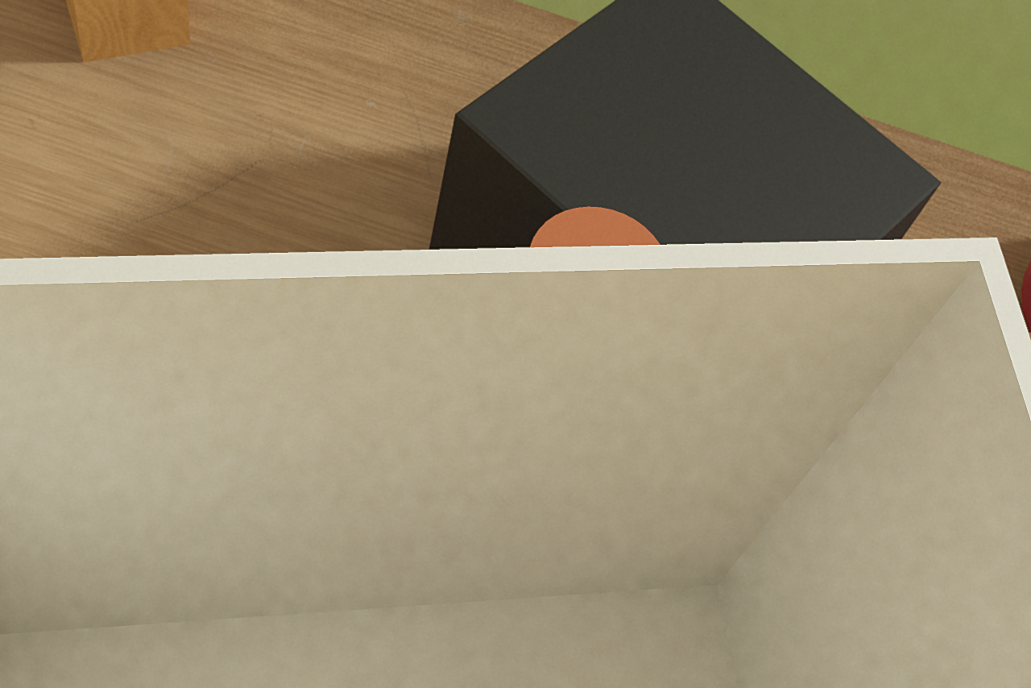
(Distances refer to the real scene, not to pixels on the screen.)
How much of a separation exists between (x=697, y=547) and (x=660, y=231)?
3.20 inches

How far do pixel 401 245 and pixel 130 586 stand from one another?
0.464ft

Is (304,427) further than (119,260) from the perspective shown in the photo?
Yes

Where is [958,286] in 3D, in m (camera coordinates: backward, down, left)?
(-0.263, -0.010, -0.080)

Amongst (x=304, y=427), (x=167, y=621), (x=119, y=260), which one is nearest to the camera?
(x=119, y=260)

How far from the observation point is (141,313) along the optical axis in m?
0.236

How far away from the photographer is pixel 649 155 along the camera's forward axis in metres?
0.366

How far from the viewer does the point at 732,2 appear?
817 millimetres

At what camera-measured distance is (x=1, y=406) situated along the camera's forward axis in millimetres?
258

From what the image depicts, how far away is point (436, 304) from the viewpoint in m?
0.245

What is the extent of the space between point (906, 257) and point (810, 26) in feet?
1.947

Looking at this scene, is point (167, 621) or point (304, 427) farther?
point (167, 621)

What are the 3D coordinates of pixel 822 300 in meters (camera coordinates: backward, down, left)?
(-0.261, -0.008, -0.055)

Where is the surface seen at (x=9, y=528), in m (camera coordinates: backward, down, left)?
(-0.306, 0.039, 0.106)

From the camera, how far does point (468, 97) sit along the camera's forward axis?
47.2cm

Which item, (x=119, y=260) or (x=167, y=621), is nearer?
(x=119, y=260)

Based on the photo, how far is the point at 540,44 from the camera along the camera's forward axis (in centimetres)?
48.7

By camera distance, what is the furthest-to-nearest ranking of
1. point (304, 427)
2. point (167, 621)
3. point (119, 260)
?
point (167, 621) → point (304, 427) → point (119, 260)

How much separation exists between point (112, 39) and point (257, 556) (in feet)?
0.634

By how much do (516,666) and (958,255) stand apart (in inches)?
6.96

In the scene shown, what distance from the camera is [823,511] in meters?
0.327

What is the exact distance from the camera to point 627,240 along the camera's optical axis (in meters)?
0.308

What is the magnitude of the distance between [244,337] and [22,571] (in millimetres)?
116
